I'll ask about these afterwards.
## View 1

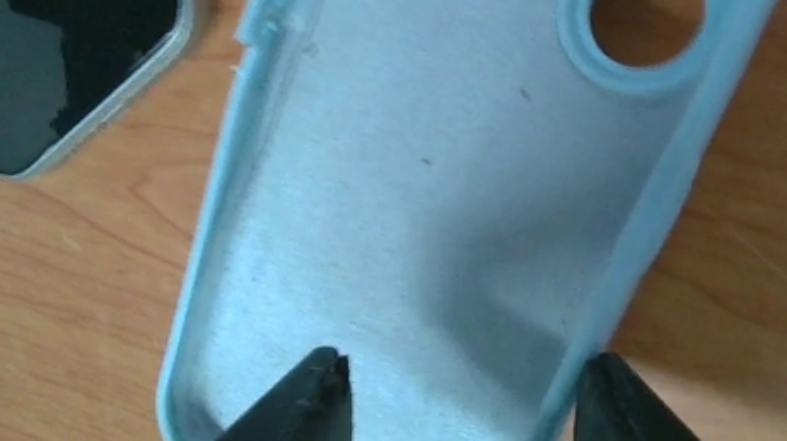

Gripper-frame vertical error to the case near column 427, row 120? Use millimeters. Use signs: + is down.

-24

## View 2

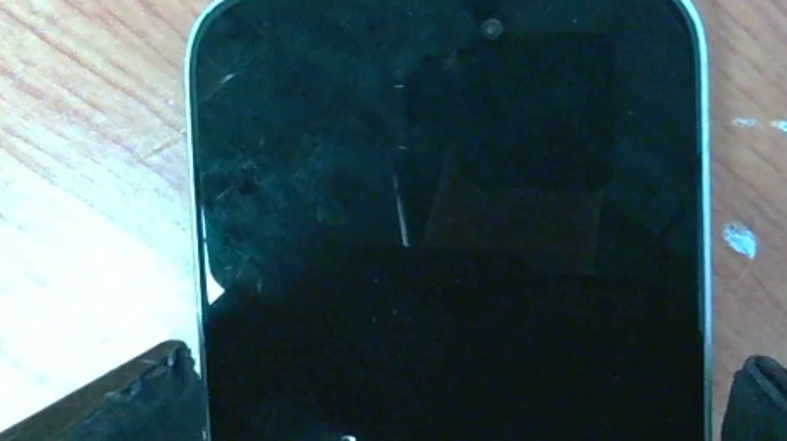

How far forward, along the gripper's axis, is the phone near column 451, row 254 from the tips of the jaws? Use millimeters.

7

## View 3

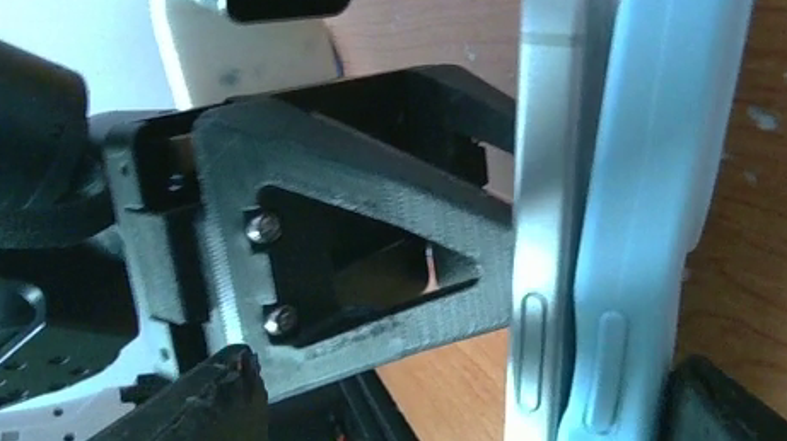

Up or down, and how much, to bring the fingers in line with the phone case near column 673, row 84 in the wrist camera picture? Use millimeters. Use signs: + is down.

-43

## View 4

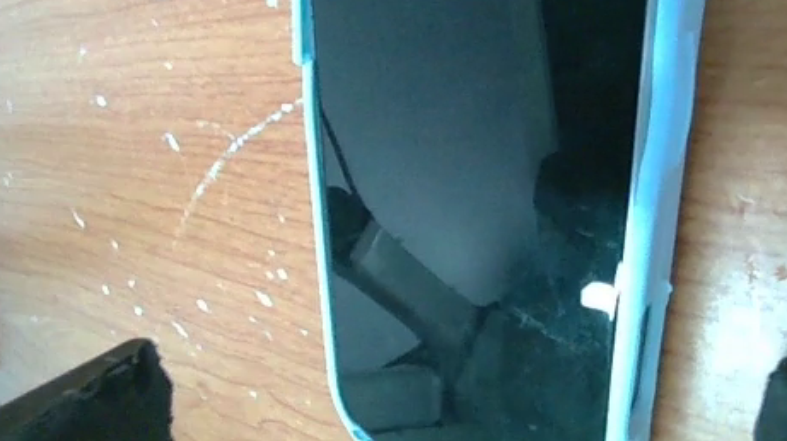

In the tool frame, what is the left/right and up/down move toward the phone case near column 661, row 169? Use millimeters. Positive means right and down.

+25, -31

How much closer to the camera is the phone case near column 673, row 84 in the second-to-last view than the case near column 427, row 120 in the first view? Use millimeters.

35

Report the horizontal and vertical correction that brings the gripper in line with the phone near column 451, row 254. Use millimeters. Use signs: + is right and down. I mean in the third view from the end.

-3, -16

